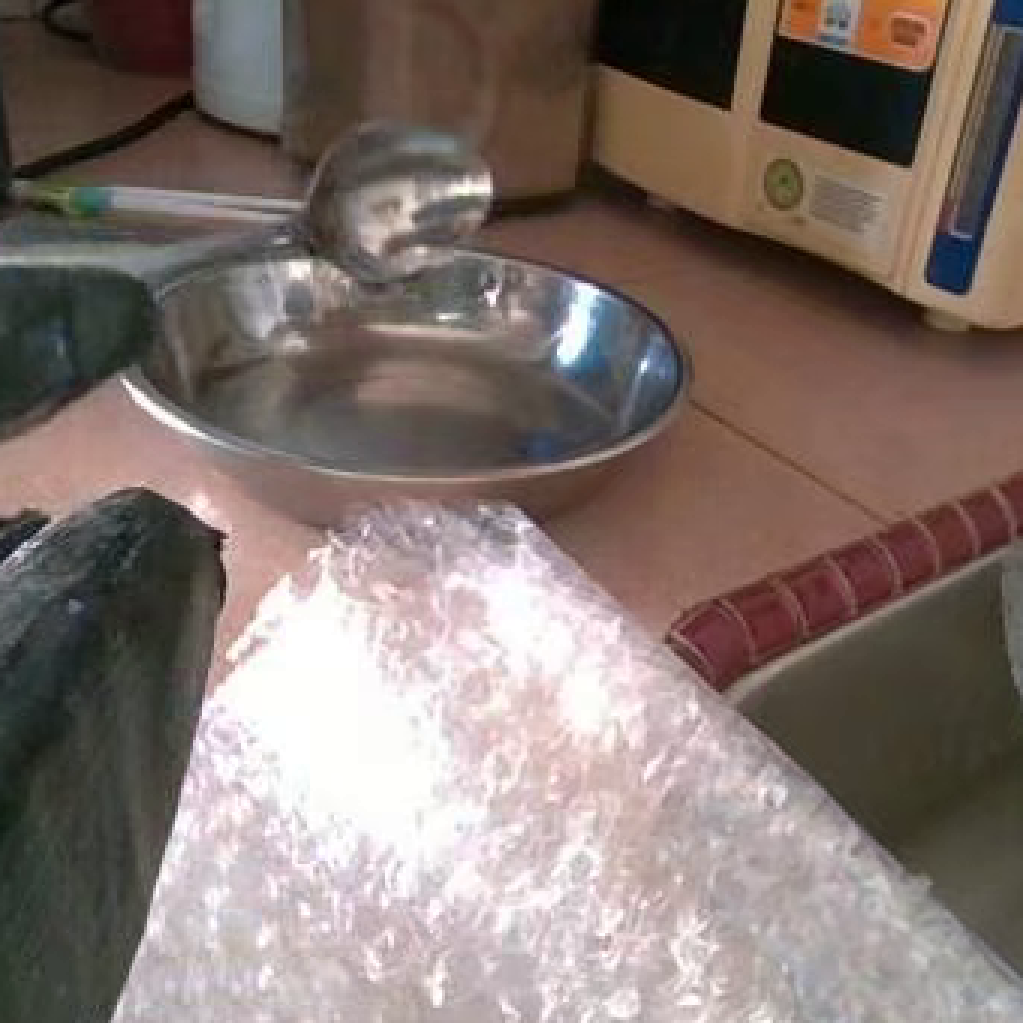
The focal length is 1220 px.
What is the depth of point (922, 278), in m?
0.445
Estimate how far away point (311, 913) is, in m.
0.185
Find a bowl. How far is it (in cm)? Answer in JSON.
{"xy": [494, 374], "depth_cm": 38.8}
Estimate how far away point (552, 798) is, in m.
0.194
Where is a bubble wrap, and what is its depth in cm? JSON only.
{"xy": [522, 958], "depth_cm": 17.5}
